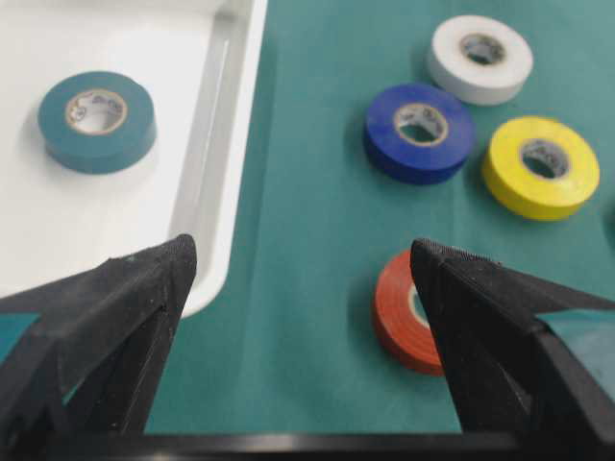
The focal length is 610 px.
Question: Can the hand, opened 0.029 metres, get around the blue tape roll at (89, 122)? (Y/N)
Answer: N.

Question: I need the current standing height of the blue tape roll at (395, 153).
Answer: About 0.019 metres.

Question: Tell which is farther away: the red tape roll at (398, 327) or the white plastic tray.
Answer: The white plastic tray.

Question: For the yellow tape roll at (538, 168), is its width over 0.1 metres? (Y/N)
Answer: N.

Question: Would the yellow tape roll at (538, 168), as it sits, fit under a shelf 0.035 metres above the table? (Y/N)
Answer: Y.

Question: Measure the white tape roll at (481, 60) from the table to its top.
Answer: About 0.020 metres.

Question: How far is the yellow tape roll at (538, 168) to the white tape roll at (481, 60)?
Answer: About 0.104 metres.

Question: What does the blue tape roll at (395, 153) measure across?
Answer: About 0.072 metres.

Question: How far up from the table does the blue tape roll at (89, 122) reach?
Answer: About 0.023 metres.

